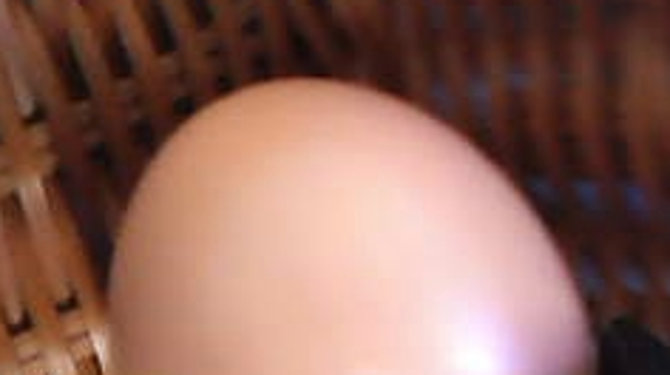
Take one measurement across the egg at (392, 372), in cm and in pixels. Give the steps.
Real size ≈ 4.4 cm
Endpoints: (114, 372), (591, 372)
Size in pixels = 591 − 114 = 477 px
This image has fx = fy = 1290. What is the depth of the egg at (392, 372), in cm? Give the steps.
Distance from the camera = focal length × real size / size in pixels = 1290 × 4.4 / 477 = 11.9 cm
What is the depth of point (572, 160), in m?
0.130
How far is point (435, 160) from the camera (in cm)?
11.8
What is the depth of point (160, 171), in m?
0.122
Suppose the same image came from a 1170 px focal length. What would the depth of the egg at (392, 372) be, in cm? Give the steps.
Distance from the camera = focal length × real size / size in pixels = 1170 × 4.4 / 477 = 10.8 cm
